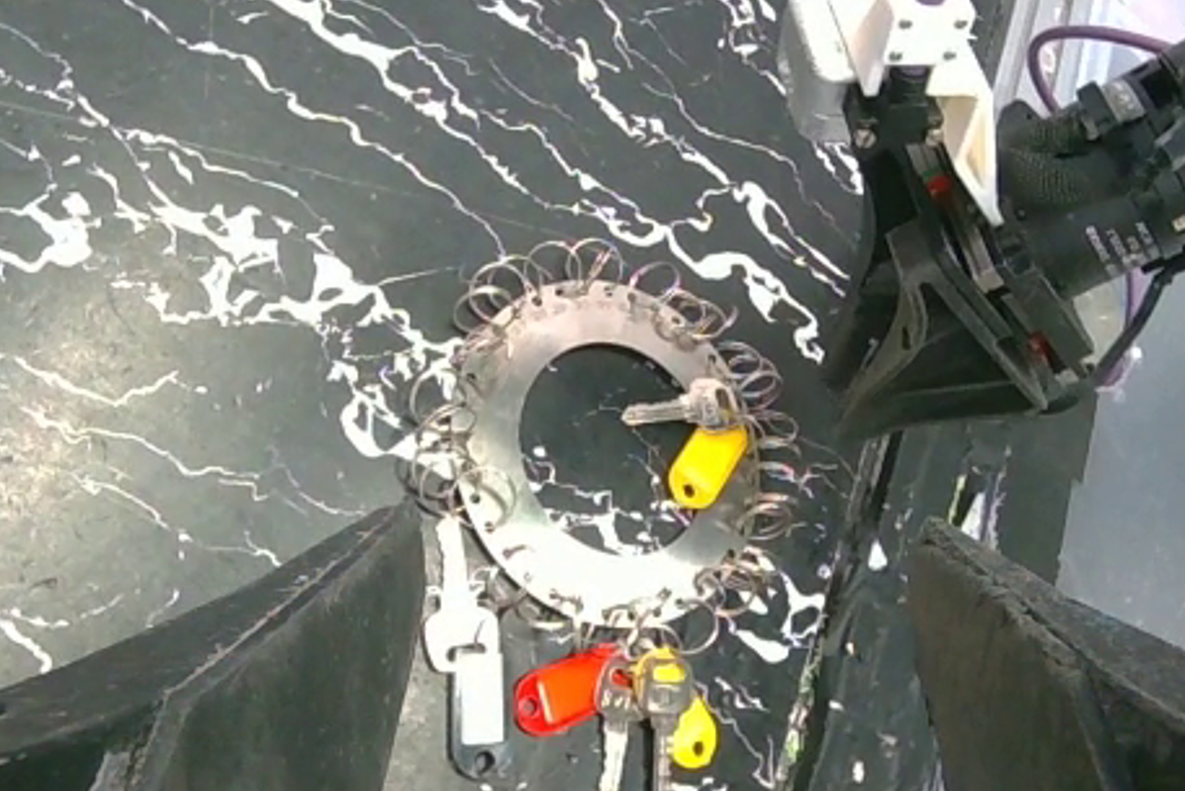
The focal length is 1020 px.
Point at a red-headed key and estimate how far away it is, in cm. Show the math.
Position in the image: (561, 691)
Edges: (557, 663), (581, 723)
Span in the image = sqrt((581 - 557)^2 + (723 - 663)^2) = 65 px
Actual span: about 2.3 cm
Depth = focal length * actual span / span in the image = 1020 * 2.3 / 65 = 36.1 cm
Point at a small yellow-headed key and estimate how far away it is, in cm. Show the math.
Position in the image: (688, 730)
Edges: (681, 769), (710, 711)
Span in the image = sqrt((710 - 681)^2 + (769 - 711)^2) = 65 px
Actual span: about 2.4 cm
Depth = focal length * actual span / span in the image = 1020 * 2.4 / 65 = 37.7 cm
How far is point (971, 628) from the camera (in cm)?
11.5
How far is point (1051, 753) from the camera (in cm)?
9.0
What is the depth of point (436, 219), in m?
0.39
